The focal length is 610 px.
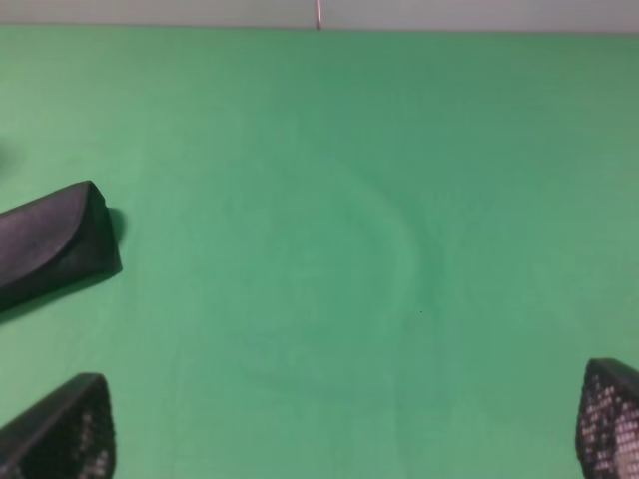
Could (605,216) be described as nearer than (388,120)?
Yes

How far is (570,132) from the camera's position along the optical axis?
1.788 ft

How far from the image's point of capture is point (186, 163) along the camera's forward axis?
0.533 meters

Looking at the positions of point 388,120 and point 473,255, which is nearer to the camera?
point 473,255

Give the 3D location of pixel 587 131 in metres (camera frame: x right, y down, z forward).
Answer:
(0.236, -0.097, 0.546)

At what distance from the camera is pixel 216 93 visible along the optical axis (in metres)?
0.596

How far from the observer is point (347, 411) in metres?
0.382

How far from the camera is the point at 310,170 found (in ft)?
1.717

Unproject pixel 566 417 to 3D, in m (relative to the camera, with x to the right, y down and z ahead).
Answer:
(0.151, 0.109, 0.378)

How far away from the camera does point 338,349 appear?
410 mm

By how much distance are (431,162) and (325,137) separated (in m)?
0.098

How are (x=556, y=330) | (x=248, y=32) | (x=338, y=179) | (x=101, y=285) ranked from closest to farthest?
(x=556, y=330) < (x=101, y=285) < (x=338, y=179) < (x=248, y=32)

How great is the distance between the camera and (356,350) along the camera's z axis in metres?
0.409

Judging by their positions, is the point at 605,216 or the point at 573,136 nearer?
the point at 605,216

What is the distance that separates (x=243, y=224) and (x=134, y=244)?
0.085 meters

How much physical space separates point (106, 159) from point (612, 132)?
44.8 centimetres

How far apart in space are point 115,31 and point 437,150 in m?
0.385

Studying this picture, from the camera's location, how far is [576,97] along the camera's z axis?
0.576 meters

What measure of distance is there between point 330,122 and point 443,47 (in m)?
0.166

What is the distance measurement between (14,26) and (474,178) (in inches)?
21.03

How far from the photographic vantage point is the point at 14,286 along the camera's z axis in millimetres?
428

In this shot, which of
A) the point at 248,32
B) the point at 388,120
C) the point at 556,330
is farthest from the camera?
the point at 248,32

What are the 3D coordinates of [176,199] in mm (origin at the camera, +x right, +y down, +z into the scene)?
(-121, -34, 506)
